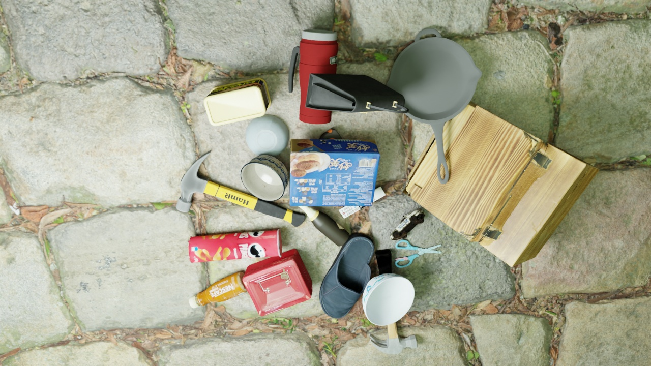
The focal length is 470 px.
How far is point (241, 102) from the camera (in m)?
1.016
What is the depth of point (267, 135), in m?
1.101
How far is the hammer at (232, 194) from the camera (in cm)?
118.1
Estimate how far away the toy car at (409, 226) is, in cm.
121.6
